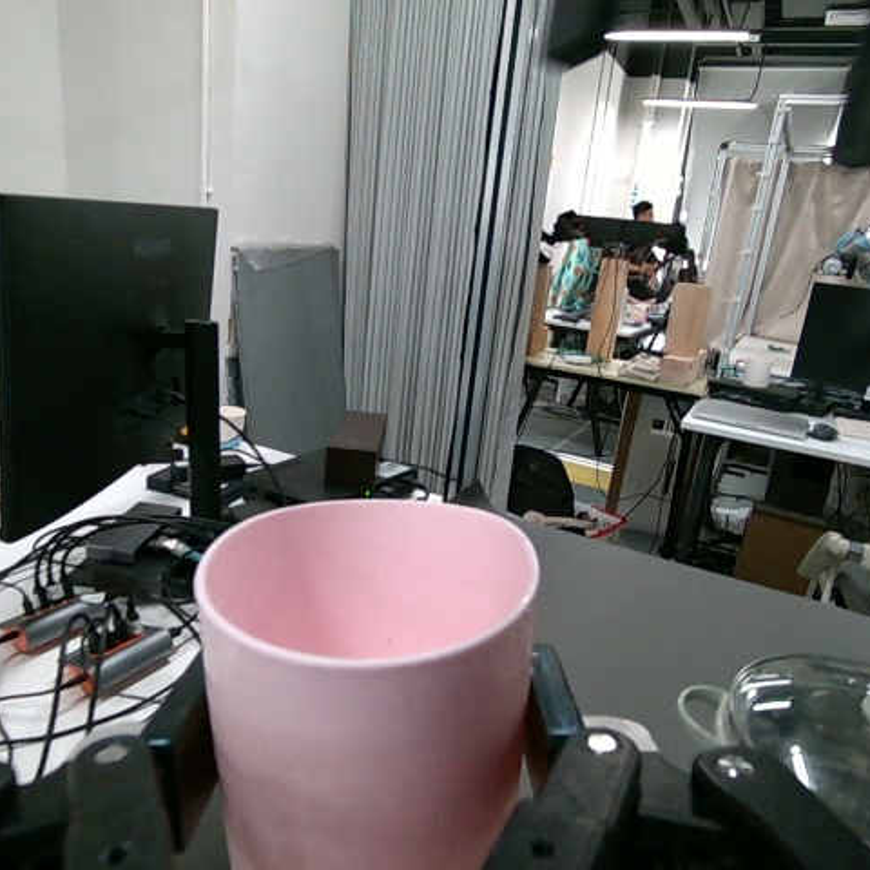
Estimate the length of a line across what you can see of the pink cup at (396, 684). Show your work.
True size ~ 5.5 cm
Edge pixels: (205, 684), (530, 684)
Size in pixels = 530 - 205 = 325 px
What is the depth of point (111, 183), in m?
2.255
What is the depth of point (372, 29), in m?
2.324
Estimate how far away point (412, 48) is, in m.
2.276
